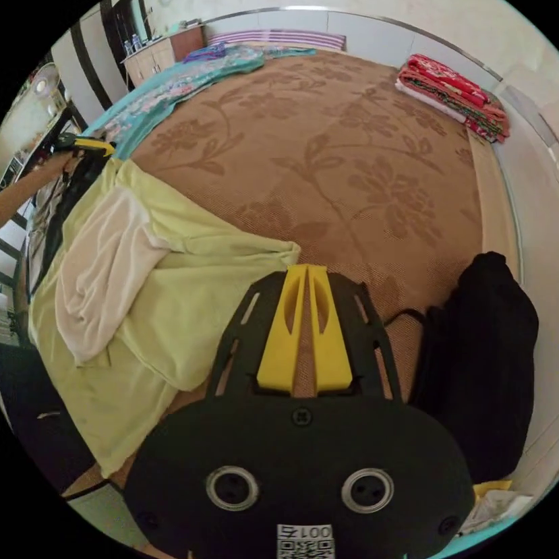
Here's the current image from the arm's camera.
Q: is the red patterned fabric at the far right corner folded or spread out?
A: folded in a stack
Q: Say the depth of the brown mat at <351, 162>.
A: 34.4 cm
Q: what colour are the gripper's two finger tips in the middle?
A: they're yellow.
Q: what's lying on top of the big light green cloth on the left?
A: a pale pinkish cloth
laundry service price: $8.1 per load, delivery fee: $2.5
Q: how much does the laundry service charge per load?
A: $8.1 per load
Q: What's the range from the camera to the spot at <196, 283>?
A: 26.4 cm
